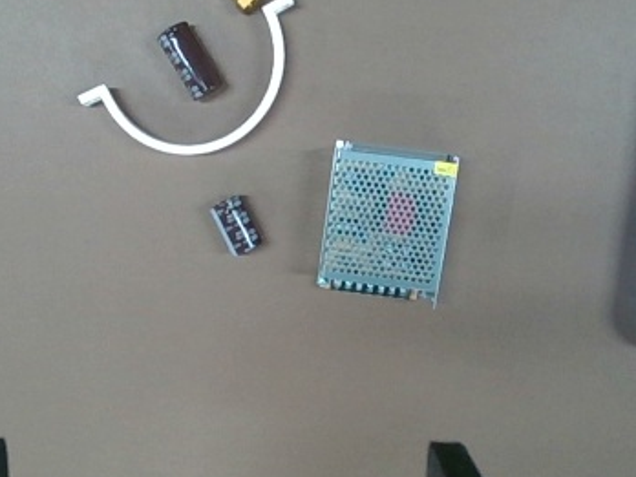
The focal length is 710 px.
Prompt: Length of the straight line joining the dark cylindrical capacitor at (190, 59) and the smaller dark capacitor at (236, 227)? Report lengths in cm. Return JSON.
Response: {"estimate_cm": 14.6}

Prompt: Give the depth of the dark cylindrical capacitor at (190, 59) relative to the camera. Report lengths in cm. Return JSON.
Response: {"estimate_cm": 57.3}

Prompt: Check: the spot at pixel (359, 359) nearer than 30 centimetres to camera? Return JSON.
Response: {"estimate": false}

Prompt: Give me the range from the camera to the smaller dark capacitor at (236, 227). Report lengths in cm. Return JSON.
Response: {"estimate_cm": 60.4}

Prompt: I'd like the distance from the camera to the spot at pixel (452, 282). Report lengths in cm. Return JSON.
Response: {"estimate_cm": 64.3}

